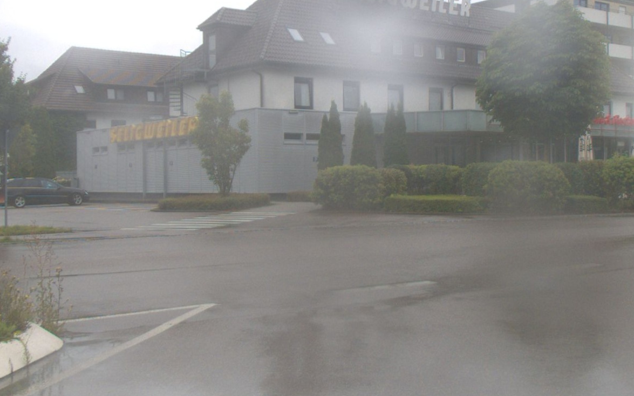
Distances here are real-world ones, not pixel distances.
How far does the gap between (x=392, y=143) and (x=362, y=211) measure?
10.4 meters

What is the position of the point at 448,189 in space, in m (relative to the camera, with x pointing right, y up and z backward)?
(4.70, 0.30, -31.21)

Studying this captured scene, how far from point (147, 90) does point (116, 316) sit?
6683 cm

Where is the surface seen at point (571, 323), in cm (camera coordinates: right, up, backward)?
(242, -114, -831)

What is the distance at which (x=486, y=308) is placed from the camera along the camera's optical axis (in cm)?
925

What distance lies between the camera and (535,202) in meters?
27.9

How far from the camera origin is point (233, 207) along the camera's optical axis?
103 ft

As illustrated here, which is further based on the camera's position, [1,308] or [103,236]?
[103,236]

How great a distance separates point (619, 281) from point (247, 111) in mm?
28649

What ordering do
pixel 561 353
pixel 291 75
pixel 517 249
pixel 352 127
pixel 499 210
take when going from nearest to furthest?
1. pixel 561 353
2. pixel 517 249
3. pixel 499 210
4. pixel 352 127
5. pixel 291 75

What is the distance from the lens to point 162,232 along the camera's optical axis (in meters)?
22.4

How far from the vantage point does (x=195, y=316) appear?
9.10 meters

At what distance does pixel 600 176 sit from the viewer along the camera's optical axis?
30.3 m

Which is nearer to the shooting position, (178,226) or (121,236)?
(121,236)

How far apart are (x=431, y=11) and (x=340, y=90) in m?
12.1

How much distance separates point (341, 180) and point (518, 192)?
5.86 meters

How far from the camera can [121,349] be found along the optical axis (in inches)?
294

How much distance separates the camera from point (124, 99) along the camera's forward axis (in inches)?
2886

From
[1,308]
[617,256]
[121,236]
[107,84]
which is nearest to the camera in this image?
[1,308]

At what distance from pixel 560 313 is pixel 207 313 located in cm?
362

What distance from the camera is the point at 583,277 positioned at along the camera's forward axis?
11.5 m

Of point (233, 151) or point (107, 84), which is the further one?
point (107, 84)

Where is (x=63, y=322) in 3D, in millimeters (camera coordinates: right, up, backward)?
(-2529, -1183, -8759)
